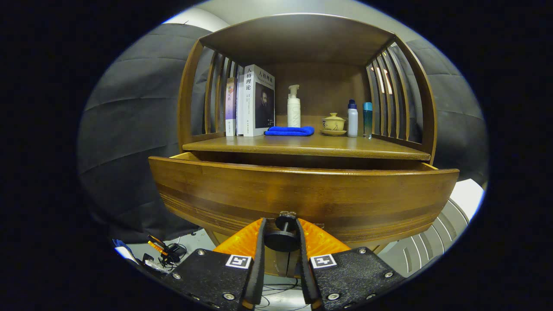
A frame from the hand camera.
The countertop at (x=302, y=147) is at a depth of 21.6 cm.
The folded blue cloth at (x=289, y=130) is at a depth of 40.7 cm.
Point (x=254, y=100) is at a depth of 37.8 cm.
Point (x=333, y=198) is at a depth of 11.2 cm.
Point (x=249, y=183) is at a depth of 12.5 cm.
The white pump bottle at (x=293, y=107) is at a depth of 42.7 cm.
